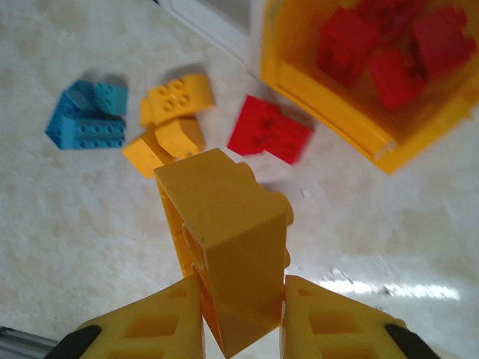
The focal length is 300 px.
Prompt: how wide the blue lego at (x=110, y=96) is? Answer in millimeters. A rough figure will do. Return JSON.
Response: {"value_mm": 36}

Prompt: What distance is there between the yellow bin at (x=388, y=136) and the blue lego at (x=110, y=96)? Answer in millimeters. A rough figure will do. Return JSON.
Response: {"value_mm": 283}

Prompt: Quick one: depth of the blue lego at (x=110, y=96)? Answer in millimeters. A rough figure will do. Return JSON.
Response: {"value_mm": 324}

